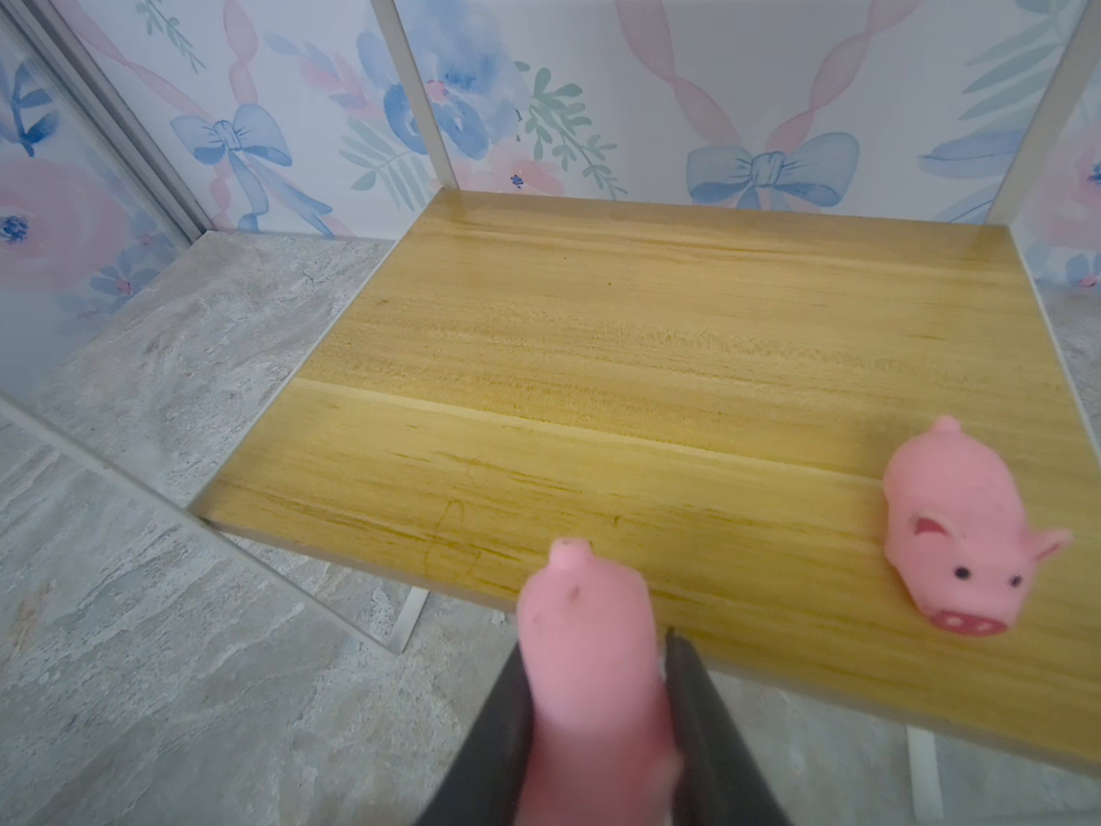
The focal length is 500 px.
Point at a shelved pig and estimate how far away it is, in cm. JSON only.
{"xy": [952, 538], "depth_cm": 11.7}
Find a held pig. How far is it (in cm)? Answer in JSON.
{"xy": [585, 606], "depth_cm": 8.1}
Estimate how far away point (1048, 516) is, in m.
0.144
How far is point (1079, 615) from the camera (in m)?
0.128
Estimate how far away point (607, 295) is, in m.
0.220
